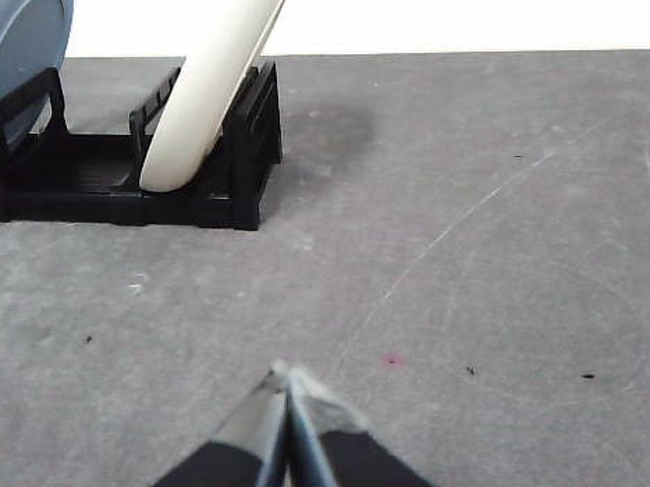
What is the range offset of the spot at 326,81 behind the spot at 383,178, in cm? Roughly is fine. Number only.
19
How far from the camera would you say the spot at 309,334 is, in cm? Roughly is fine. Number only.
33
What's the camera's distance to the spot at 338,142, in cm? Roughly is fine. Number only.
54
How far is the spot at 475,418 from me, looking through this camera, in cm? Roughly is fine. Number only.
28
